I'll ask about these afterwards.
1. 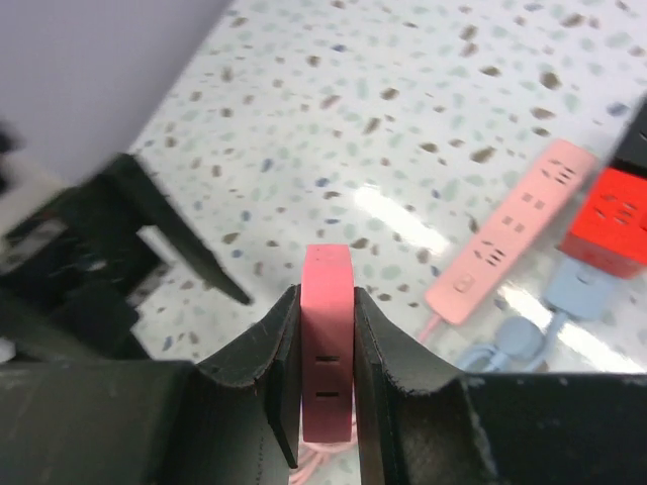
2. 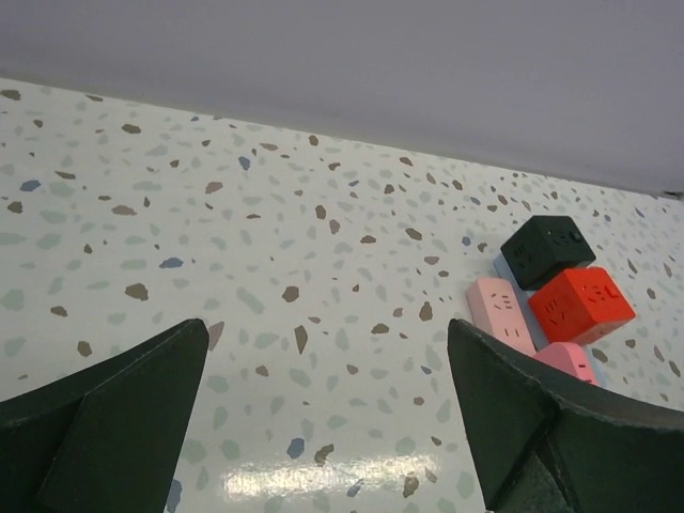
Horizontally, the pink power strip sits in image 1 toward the right.
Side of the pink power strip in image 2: right.
